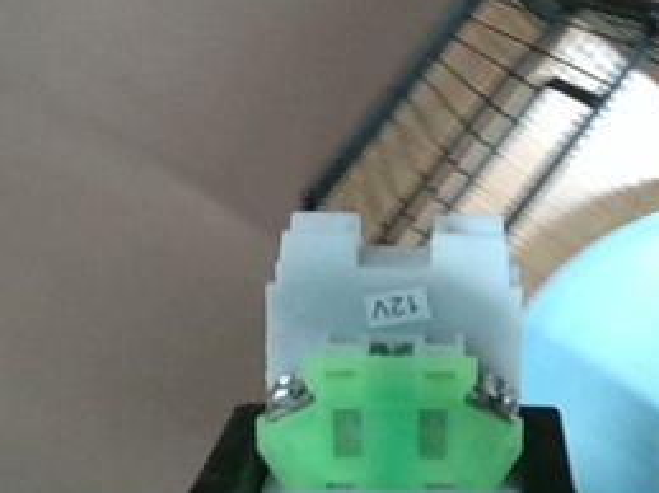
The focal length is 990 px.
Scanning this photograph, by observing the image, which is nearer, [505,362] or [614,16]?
[505,362]

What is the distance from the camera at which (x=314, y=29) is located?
499 millimetres

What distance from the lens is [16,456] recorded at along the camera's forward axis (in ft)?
1.847

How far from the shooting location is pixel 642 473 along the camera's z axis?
0.400 m

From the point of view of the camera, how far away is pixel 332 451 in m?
0.141

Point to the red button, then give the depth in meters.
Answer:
(390, 430), 0.139 meters

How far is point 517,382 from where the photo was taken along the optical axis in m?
0.142

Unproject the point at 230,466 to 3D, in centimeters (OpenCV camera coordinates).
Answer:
(-1.3, 3.1, 14.7)

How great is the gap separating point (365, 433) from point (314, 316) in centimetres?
1.8

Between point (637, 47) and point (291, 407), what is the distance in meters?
0.170

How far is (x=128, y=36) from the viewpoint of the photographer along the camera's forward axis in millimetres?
497

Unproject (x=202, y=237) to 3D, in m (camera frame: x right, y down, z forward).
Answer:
(-0.065, -0.006, 0.530)

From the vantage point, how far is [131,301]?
53.9 cm

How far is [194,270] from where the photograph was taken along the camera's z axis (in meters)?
0.535

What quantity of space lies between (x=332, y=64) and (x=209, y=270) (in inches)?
4.98

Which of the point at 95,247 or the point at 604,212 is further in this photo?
the point at 95,247

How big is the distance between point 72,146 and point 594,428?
290 millimetres

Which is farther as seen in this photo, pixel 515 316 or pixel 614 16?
pixel 614 16
